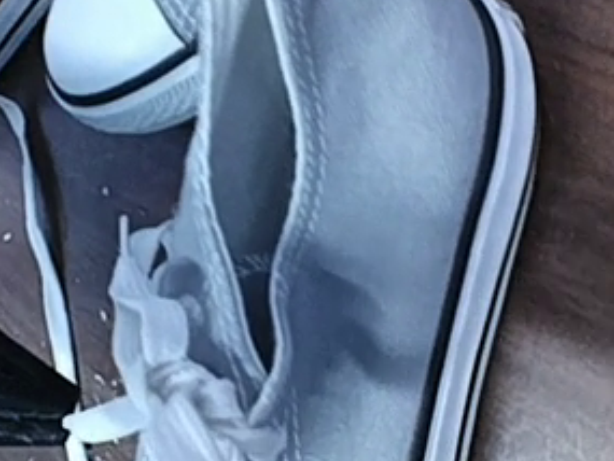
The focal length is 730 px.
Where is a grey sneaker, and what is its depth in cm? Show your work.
Pixel: (311, 311)
Edge pixels: (115, 302), (482, 382)
Apparent size = √((482 - 115)² + (382 - 302)²) = 376 px
Actual size ≈ 8.4 cm
Distance = focal length · actual size / apparent size = 730 · 8.4 / 376 = 16.3 cm
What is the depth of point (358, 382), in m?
0.150
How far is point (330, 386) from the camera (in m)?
0.151
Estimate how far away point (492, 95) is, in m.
0.142
